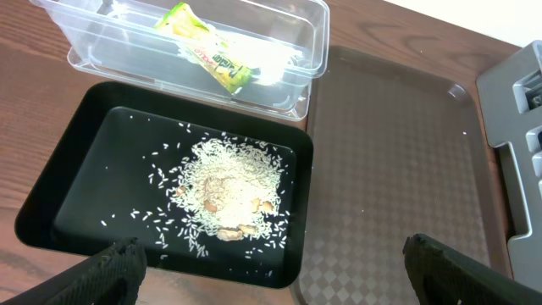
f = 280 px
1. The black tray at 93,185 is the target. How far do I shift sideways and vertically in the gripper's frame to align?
It's 20.0 cm to the left and 9.4 cm down.
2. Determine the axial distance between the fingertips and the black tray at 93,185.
The black tray at 93,185 is 18.5 cm ahead.
